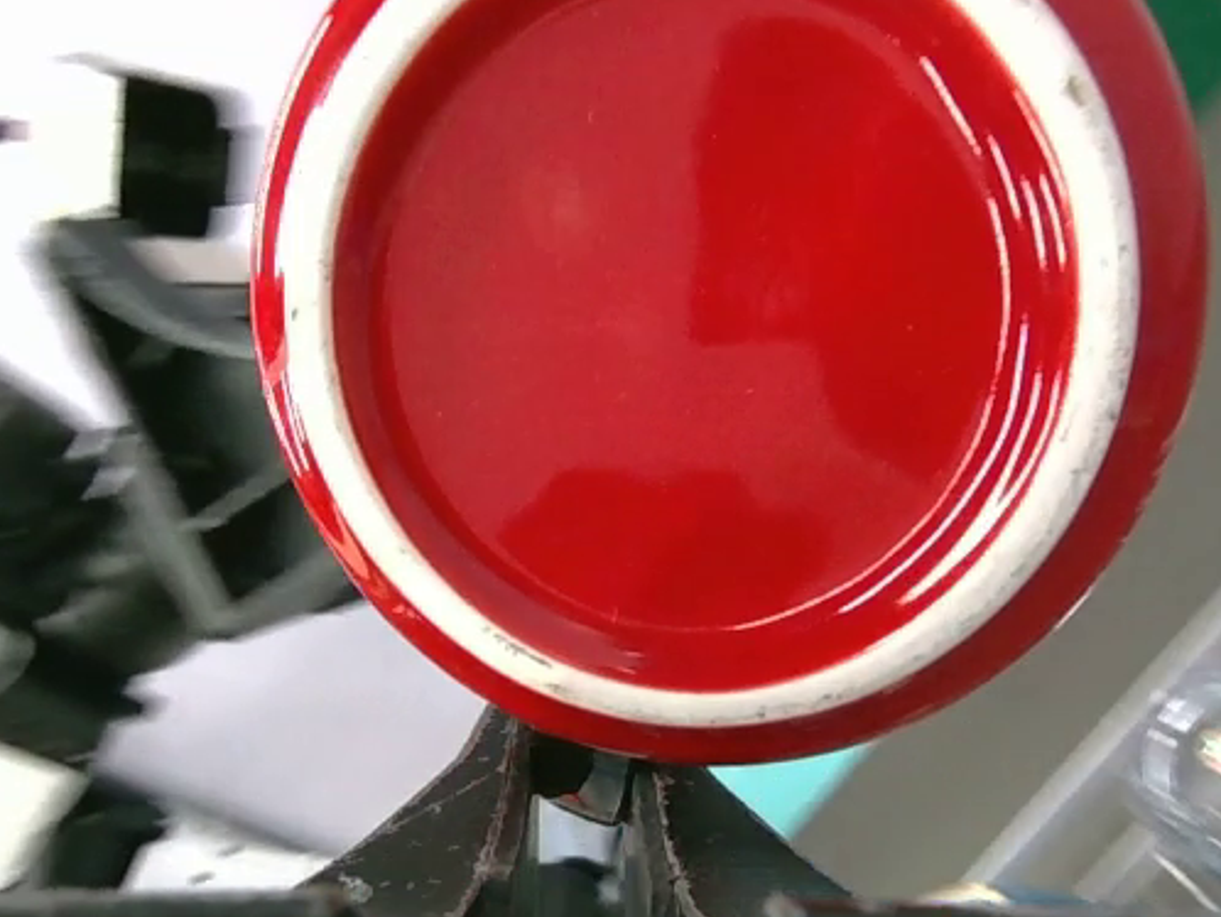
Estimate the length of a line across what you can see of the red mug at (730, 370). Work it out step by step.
True span ≈ 8.6 cm
Opposite edges: (263, 370), (1192, 370)
Span in pixels = 1192 - 263 = 929 px
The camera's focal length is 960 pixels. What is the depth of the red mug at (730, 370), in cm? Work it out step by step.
Distance = focal length · true span / span in pixels = 960 · 8.6 / 929 = 8.9 cm
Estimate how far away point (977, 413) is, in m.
0.09
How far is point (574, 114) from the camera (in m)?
0.09
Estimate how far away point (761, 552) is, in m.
0.10
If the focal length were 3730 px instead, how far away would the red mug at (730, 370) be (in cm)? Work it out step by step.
Distance = focal length · true span / span in pixels = 3730 · 8.6 / 929 = 34.5 cm
